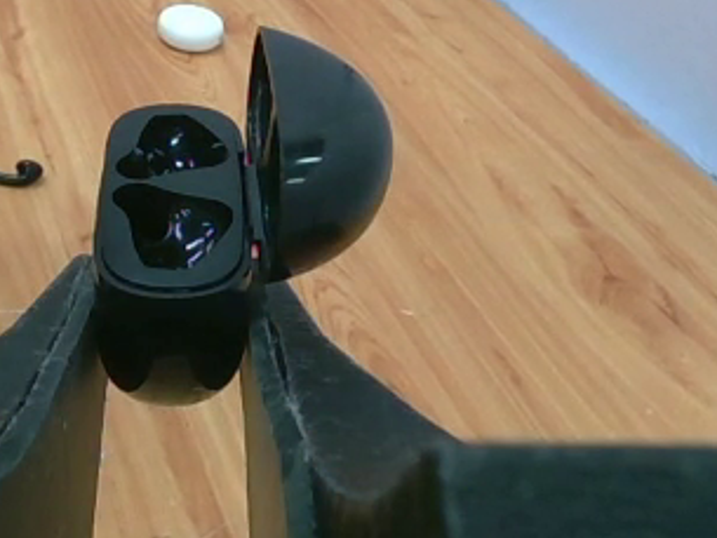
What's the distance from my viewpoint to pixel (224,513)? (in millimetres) It's about 376mm away.
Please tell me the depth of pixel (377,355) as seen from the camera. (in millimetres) 467mm.
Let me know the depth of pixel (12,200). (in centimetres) Roughly 48.2cm.
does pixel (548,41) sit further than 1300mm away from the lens No.
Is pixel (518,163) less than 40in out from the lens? Yes.
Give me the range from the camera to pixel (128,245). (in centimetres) It's about 11.4cm away.
